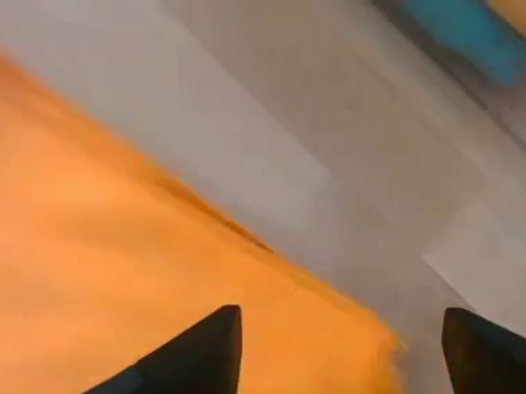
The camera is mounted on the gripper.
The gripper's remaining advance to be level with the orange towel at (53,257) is 6cm.
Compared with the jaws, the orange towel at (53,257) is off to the left.
